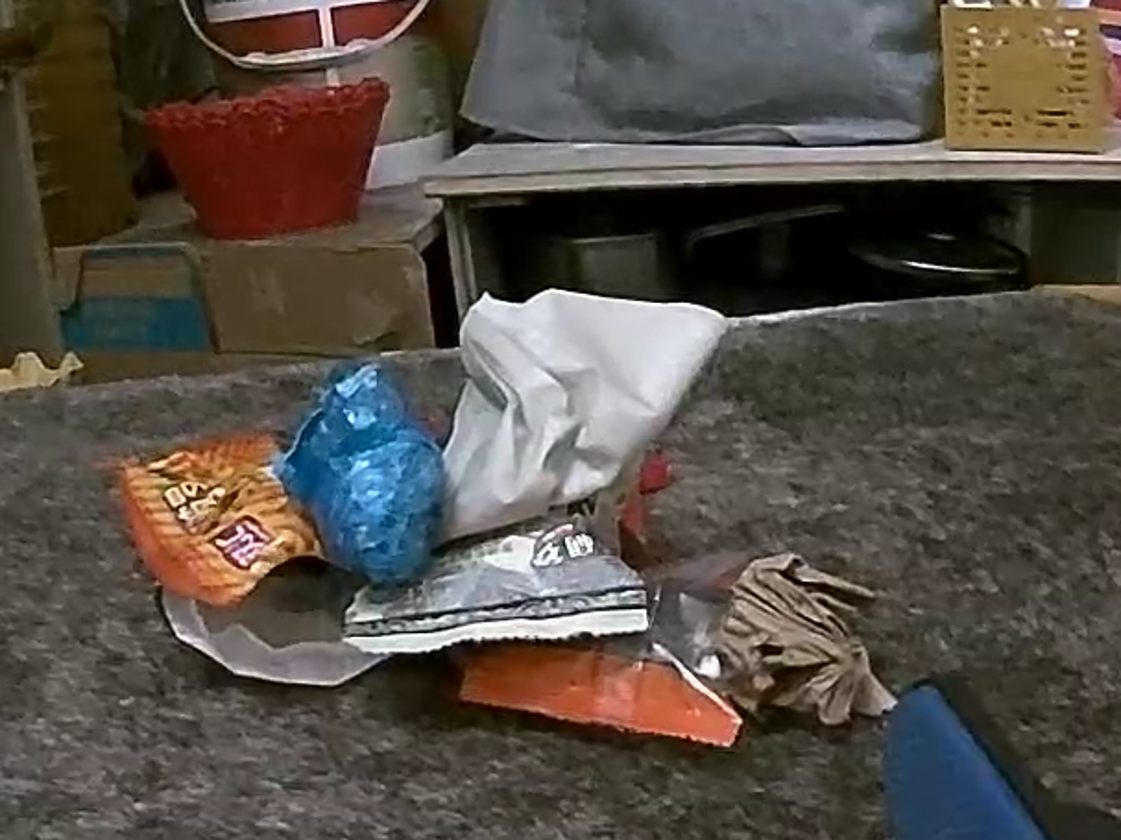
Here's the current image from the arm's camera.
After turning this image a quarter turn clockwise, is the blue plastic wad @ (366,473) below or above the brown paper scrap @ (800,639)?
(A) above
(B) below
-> A
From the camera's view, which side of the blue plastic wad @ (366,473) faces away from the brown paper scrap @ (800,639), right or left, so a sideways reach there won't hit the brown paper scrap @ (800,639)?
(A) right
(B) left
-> B
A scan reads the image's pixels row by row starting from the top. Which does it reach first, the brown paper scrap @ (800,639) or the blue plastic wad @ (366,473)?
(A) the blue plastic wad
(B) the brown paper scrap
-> A
